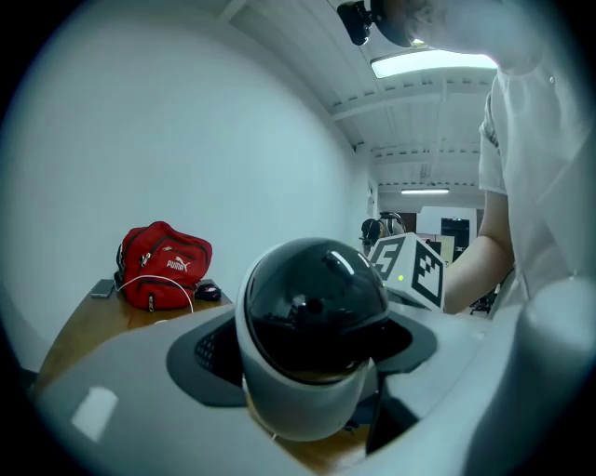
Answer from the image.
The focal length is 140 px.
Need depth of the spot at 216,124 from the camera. 60.6 cm.
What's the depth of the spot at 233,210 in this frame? 77.5 cm.
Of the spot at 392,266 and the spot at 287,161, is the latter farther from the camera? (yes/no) Yes.
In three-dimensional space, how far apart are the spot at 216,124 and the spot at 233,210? 53.0 cm.
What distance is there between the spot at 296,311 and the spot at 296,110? 161.2 cm.
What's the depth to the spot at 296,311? 7.4 cm.
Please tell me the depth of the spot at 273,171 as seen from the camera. 97.4 cm.
